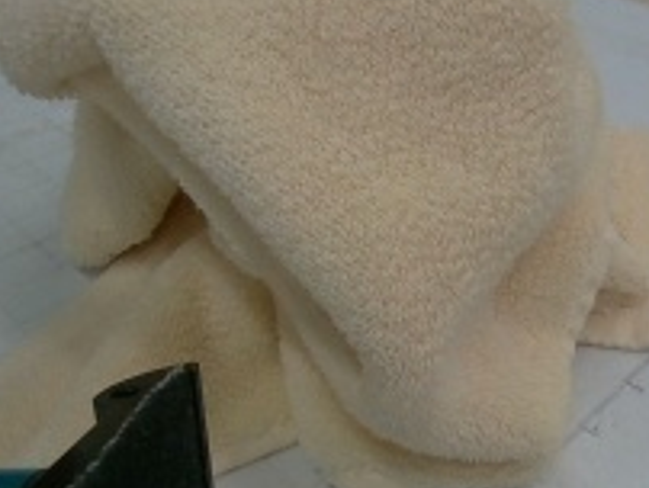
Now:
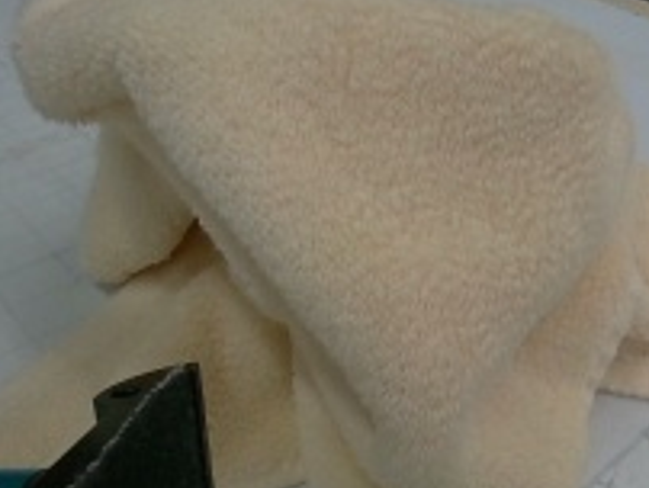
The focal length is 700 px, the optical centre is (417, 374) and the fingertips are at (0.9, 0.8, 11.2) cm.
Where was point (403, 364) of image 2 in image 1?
[385, 300]
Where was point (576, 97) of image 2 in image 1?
[540, 42]
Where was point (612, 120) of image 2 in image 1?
[576, 68]
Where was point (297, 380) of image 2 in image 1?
[283, 344]
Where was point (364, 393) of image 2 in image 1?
[349, 331]
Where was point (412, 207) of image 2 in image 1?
[387, 150]
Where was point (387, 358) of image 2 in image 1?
[370, 294]
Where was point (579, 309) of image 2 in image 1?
[556, 258]
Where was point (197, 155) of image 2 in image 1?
[174, 108]
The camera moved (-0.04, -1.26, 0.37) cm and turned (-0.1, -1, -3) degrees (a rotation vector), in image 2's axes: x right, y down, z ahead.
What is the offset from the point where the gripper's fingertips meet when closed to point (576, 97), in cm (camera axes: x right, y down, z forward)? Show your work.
Same point in image 1: (540, 42)
Lens distortion: small
Corrected for the turn = (540, 42) rotated by (0.1, 1, 3) degrees = (570, 47)
Shift in y = 47 − 97 = -50 px
Pixels from centre = 47 − 374 = -327 px
Depth = (focal length × move down − pixels from centre × move ahead) ÷ shift = (700 × (-1.26) − (-327) × 0.37) ÷ (-50) = (-882 − (-120.99)) ÷ (-50) = -761.01 ÷ (-50) = 15.2 cm
Right of the camera = (x − centre x) × depth ÷ focal length = (576 − 417) × 15.2 ÷ 700 = 3.5 cm
Down from the camera = (y − centre y) × depth ÷ focal length = (97 − 374) × 15.2 ÷ 700 = -6.0 cm
Offset = (right, down, depth) − fingertips = (3.5, -6.0, 15.2) − (0.9, 0.8, 11.2) = (2.6, -6.8, 4.0) cm
Would the fingertips close on that exact spot? no
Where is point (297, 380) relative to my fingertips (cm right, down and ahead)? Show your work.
Same point in image 1: (283, 344)
Lens distortion: small
Corrected for the turn = (283, 344) rotated by (0.1, 1, 3) degrees = (297, 336)
Shift in y = 336 − 380 = -44 px
Pixels from centre = 336 − 374 = -38 px
Depth = (focal length × move down − pixels from centre × move ahead) ÷ shift = (700 × (-1.26) − (-38) × 0.37) ÷ (-44) = (-882 − (-14.06)) ÷ (-44) = -867.94 ÷ (-44) = 19.7 cm
Right of the camera = (x − centre x) × depth ÷ focal length = (297 − 417) × 19.7 ÷ 700 = -3.4 cm
Down from the camera = (y − centre y) × depth ÷ focal length = (380 − 374) × 19.7 ÷ 700 = 0.2 cm
Offset = (right, down, depth) − fingertips = (-3.4, 0.2, 19.7) − (0.9, 0.8, 11.2) = (-4.3, -0.6, 8.5) cm
Would the fingertips close on that exact spot? no
